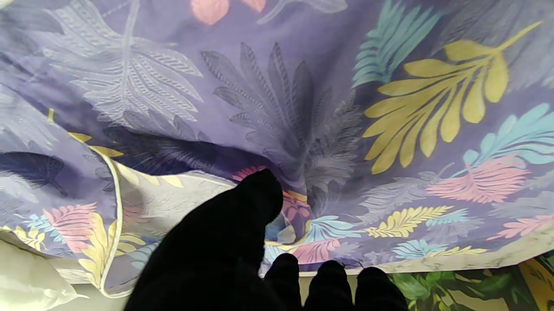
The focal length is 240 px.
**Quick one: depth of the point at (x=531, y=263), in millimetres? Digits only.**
478

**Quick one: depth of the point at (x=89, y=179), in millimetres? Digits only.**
183

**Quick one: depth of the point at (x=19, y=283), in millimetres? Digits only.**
312

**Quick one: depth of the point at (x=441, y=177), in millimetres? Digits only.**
199

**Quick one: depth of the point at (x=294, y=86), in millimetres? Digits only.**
129

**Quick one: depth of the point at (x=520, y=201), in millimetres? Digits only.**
232

